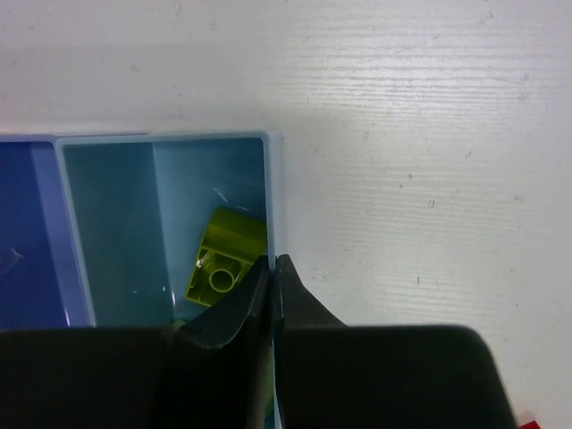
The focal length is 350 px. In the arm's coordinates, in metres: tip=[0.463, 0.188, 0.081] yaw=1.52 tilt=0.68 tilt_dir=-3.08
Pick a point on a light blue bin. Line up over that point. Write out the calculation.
Light blue bin: at (144, 194)
Spot straight below the gripper: (286, 235)
Gap right in the picture ≈ -0.070 m
Gap up in the picture ≈ 0.025 m
Picture right, in the arm's axes = (cos(yaw), sin(yaw)) = (cos(1.52), sin(1.52)) = (0.051, 0.999)
Picture up, in the arm's axes = (-sin(yaw), cos(yaw)) = (-0.999, 0.051)
Move = gap right × picture right + gap up × picture up = -0.070 × (0.051, 0.999) + 0.025 × (-0.999, 0.051) = (-0.029, -0.069) m
Goal = tip + move = (0.463, 0.188) + (-0.029, -0.069) = (0.434, 0.119) m
Length of the move = √((-0.029)² + (-0.069)²) = 0.075 m
Lined up before moving (within 0.02 m)? 0.075 ≥ 0.02, so no
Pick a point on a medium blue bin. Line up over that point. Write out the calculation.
Medium blue bin: at (40, 288)
Spot straight below the gripper: (286, 235)
Gap right in the picture ≈ -0.144 m
Gap up in the picture ≈ -0.030 m
Picture right, in the arm's axes = (cos(yaw), sin(yaw)) = (cos(1.52), sin(1.52)) = (0.051, 0.999)
Picture up, in the arm's axes = (-sin(yaw), cos(yaw)) = (-0.999, 0.051)
Move = gap right × picture right + gap up × picture up = -0.144 × (0.051, 0.999) + (-0.030) × (-0.999, 0.051) = (0.023, -0.145) m
Goal = tip + move = (0.463, 0.188) + (0.023, -0.145) = (0.486, 0.043) m
Length of the move = √(0.023² + (-0.145)²) = 0.147 m
Lined up before moving (within 0.02 m)? 0.147 ≥ 0.02, so no
